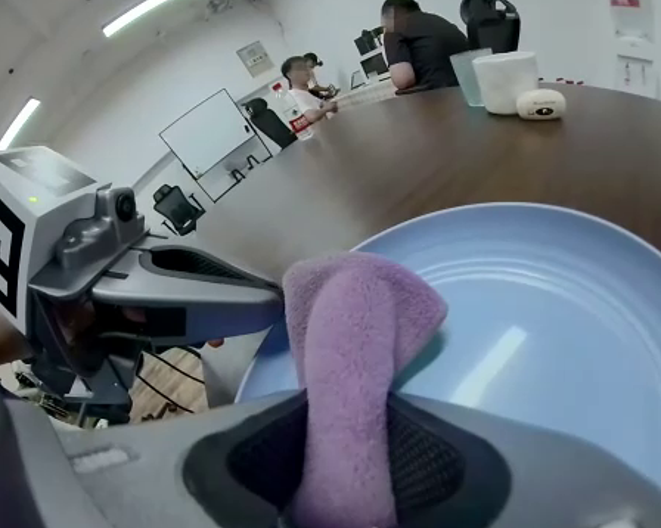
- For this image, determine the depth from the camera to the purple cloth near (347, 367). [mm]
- 86 millimeters
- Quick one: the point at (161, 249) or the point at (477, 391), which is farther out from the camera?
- the point at (161, 249)
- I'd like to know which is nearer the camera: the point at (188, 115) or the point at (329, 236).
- the point at (329, 236)
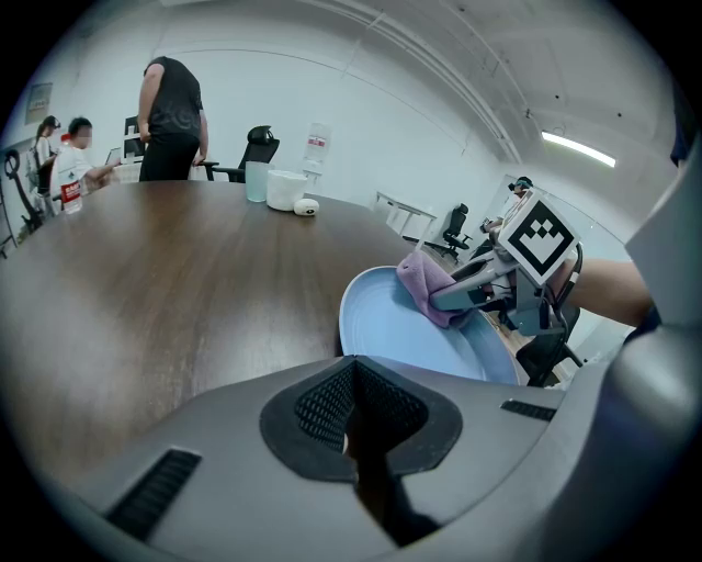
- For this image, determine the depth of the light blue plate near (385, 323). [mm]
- 192 millimeters
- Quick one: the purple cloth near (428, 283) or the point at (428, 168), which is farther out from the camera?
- the point at (428, 168)
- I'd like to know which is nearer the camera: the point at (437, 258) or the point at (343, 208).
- the point at (343, 208)
